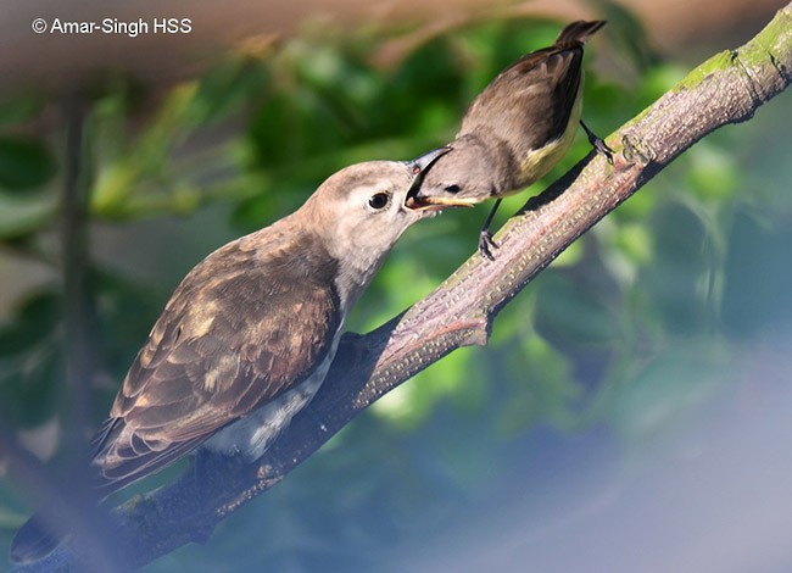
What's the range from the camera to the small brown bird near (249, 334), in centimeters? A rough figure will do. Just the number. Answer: 41
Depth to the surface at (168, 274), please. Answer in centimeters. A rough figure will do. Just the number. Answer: 45
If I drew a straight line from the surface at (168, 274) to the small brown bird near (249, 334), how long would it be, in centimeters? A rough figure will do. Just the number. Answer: 5
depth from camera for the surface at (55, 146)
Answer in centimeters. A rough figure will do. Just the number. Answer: 47
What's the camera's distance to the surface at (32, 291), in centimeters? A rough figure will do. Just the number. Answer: 46
